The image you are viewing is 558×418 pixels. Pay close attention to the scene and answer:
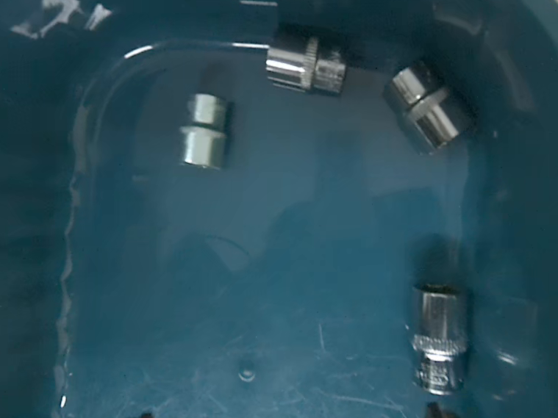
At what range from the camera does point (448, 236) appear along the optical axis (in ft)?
0.555

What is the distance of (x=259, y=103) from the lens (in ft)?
0.563

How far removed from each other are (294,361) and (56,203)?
102 millimetres

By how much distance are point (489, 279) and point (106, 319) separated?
5.44 inches

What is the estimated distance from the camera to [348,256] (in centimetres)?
17.7

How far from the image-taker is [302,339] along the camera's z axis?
18.5 cm

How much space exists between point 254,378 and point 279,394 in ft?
0.036

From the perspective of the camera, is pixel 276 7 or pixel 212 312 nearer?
pixel 276 7

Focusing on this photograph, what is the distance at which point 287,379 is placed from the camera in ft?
0.617

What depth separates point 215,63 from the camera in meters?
0.171

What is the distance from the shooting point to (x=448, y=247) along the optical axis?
170 mm

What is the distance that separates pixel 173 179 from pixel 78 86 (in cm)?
4.5

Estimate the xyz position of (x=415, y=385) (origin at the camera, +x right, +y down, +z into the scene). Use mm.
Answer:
(49, 58, 182)

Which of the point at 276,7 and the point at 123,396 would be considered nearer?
the point at 276,7

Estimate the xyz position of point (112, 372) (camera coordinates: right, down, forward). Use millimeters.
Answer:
(-65, 58, 198)

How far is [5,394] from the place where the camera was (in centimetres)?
17.5

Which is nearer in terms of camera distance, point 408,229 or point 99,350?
point 408,229
